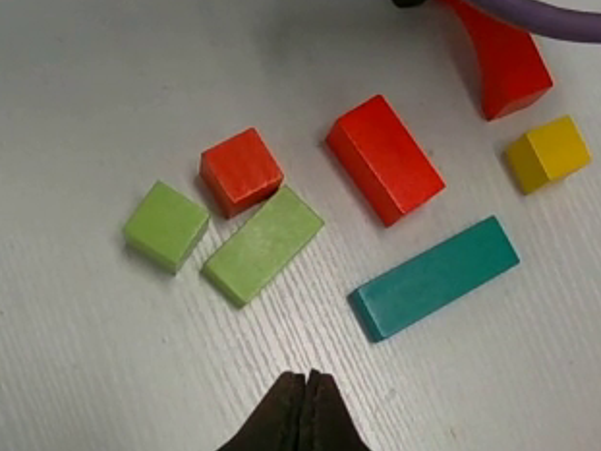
From the image, estimate how long the red block near (370, 140) really is.
=> 4.9 cm
Give me the width of the red block near (370, 140), please.
=> 3.1 cm
gripper aperture needed for the teal bar near (478, 256)?
=> 2.5 cm
Of the teal bar near (478, 256) and the yellow block near (551, 151), name the bigger one.
=> the teal bar
Ignore everything else; how wide is the yellow block near (551, 151)?
=> 2.4 cm
